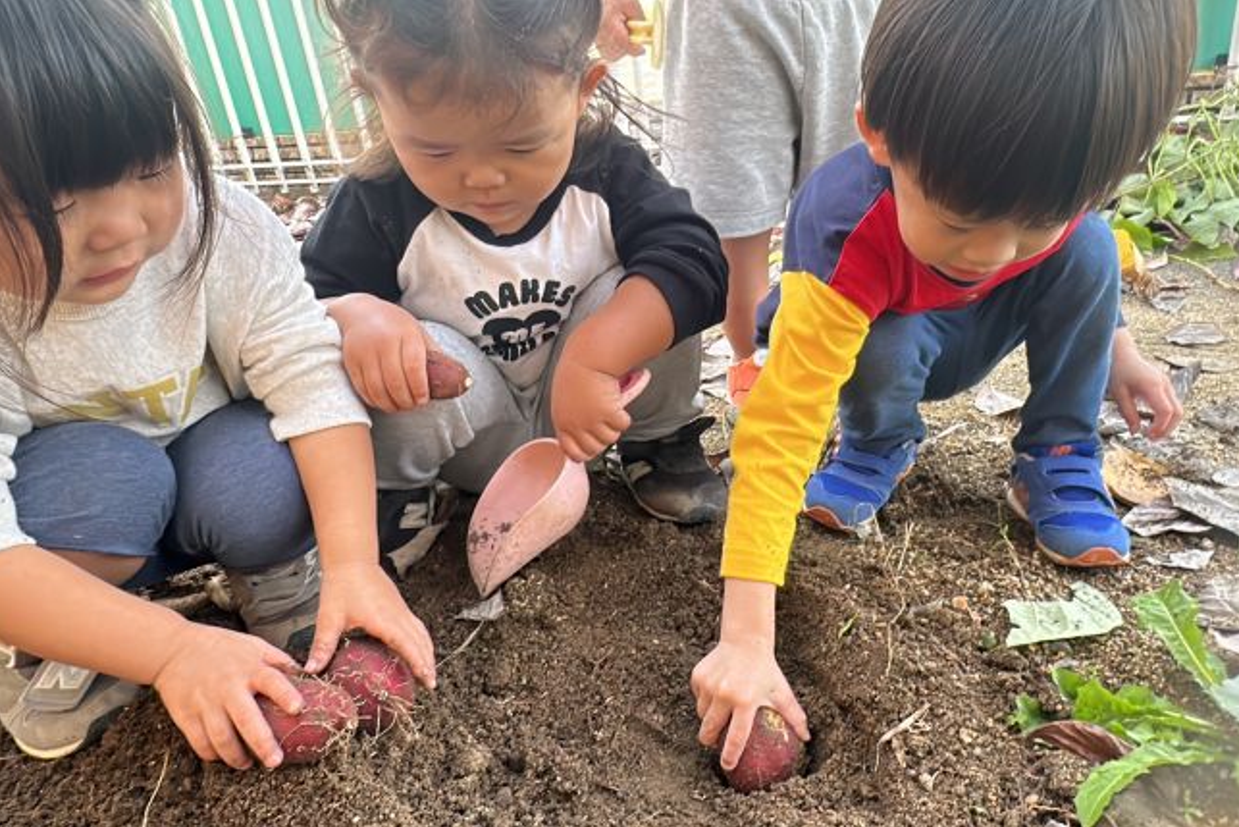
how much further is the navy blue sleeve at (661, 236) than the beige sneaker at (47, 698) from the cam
roughly 169 mm
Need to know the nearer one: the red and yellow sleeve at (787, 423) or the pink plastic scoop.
the red and yellow sleeve
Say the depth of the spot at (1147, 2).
roughly 606 mm
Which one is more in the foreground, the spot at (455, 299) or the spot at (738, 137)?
the spot at (455, 299)
